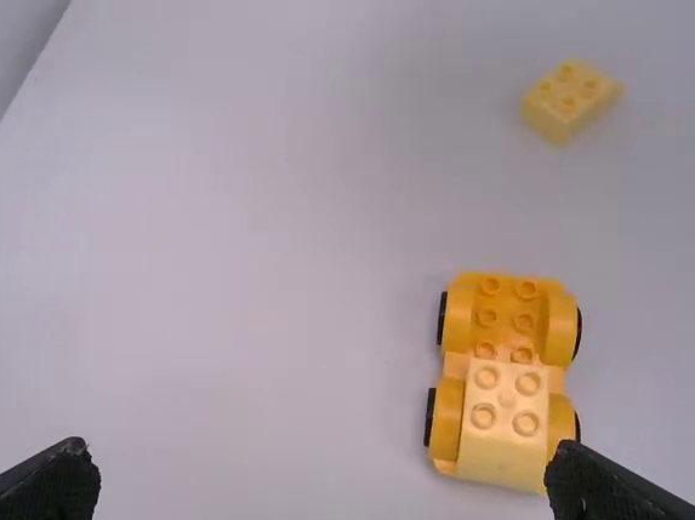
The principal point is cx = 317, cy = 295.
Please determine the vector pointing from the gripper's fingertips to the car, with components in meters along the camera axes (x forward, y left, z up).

(0.096, -0.075, -0.001)

